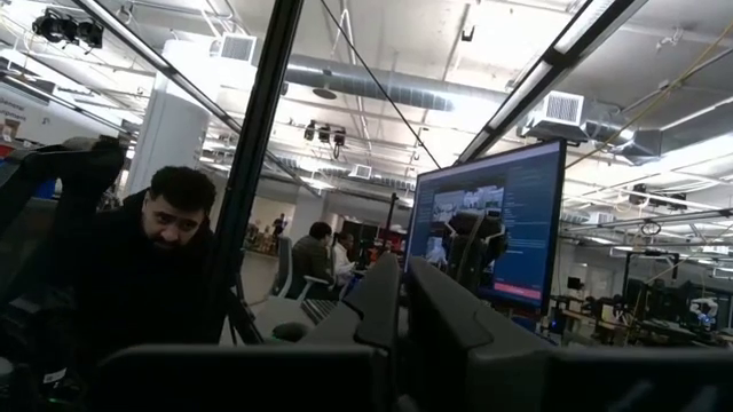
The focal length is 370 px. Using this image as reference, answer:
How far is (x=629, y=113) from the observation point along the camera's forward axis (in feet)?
11.189

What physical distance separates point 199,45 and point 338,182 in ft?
7.883

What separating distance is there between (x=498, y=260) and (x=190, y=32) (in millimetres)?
3538

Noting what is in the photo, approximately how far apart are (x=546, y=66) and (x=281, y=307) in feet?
6.207

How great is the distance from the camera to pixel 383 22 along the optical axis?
118.65 inches

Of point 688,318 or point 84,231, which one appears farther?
point 688,318

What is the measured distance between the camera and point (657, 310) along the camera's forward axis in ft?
13.167

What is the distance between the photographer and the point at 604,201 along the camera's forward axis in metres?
5.047

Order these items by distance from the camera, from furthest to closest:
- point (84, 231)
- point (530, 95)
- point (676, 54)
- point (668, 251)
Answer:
point (668, 251) → point (676, 54) → point (530, 95) → point (84, 231)

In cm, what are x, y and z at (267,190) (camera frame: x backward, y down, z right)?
(-507.6, -22.6, -135.5)

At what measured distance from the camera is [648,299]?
160.88 inches

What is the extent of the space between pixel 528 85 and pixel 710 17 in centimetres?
138.0

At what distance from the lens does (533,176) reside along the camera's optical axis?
93.5 centimetres

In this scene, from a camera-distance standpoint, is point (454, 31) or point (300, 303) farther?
point (454, 31)

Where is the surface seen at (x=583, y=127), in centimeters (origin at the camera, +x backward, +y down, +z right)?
(-329.9, -71.2, 194.4)

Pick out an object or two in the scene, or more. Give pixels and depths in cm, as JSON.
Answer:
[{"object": "monitor", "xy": [527, 218], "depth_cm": 92.4}]

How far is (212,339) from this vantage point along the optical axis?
0.526 meters

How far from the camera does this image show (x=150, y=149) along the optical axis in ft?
11.326
